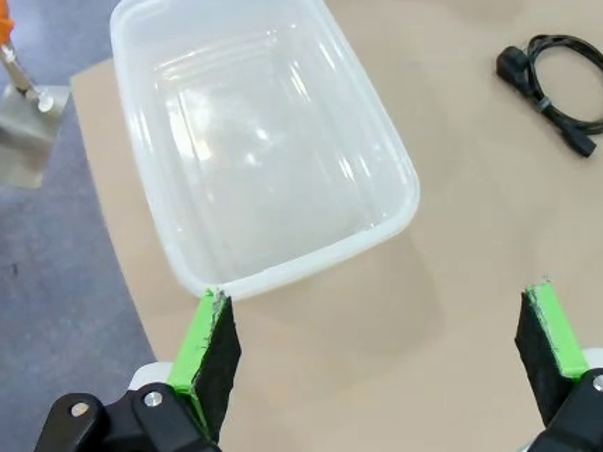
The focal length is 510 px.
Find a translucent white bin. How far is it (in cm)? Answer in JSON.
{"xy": [277, 173], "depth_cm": 51.5}
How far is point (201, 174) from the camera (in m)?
0.500
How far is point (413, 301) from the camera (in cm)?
48.6
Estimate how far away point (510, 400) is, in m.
0.454
